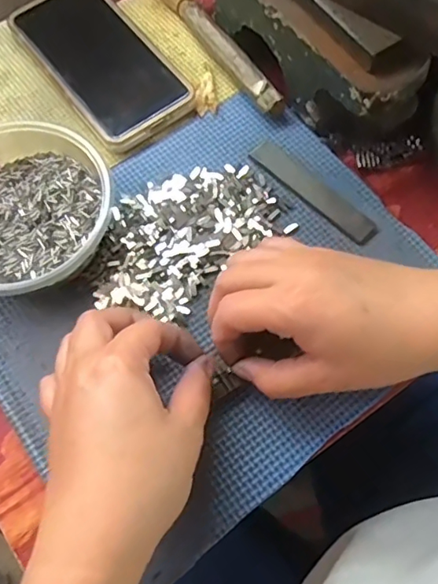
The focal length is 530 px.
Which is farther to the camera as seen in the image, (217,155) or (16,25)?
(16,25)

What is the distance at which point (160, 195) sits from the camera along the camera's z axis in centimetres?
35.9

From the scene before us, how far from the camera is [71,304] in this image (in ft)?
1.098

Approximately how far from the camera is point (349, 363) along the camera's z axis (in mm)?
260

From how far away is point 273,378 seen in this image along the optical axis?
0.907ft

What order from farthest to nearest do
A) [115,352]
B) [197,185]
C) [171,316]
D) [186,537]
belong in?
[197,185] → [171,316] → [186,537] → [115,352]

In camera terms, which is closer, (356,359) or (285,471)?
(356,359)

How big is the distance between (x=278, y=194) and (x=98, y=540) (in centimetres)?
24.6

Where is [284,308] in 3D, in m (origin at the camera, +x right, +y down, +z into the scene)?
(0.031, 0.008, 0.249)

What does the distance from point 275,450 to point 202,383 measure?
0.066 meters

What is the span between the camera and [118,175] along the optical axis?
0.372 metres

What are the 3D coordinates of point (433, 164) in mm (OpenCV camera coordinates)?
(154, -91, 381)

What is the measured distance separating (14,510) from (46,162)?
0.214 metres

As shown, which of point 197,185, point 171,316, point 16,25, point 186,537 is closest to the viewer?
point 186,537

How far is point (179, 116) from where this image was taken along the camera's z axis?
1.264 feet

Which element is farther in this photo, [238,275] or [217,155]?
[217,155]

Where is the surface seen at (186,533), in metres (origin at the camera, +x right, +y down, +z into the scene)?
(-0.017, 0.129, 0.277)

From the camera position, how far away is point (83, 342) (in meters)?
0.265

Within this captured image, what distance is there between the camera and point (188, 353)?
28.3 cm

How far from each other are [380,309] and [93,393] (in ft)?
0.449

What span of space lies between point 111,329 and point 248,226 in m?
0.120

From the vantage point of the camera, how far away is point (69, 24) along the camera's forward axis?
0.417 m

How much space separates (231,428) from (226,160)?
18.4 cm
